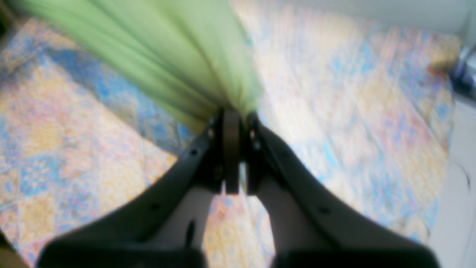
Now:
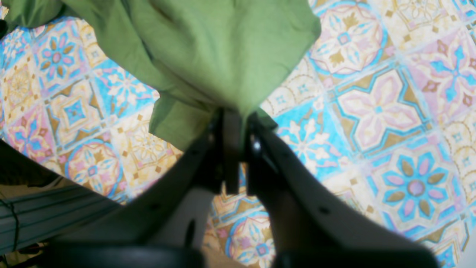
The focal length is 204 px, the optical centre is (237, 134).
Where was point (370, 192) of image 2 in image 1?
out of view
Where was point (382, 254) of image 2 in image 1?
on the gripper
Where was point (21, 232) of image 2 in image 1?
out of view
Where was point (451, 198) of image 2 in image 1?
out of view
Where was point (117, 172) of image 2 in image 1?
out of view
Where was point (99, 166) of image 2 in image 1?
out of view
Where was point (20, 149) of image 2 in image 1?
out of view
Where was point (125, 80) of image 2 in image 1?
hidden
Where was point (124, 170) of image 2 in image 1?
out of view
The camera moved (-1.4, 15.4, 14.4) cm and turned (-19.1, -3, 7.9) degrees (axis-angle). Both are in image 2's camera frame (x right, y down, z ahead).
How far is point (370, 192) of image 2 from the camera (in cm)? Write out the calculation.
Match in image 1: out of view, so can't triangulate
Estimated depth ≈ 22.4 cm
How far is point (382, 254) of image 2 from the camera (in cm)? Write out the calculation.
Match in image 1: it moves with the camera, so can't triangulate
Estimated depth ≈ 3.7 cm
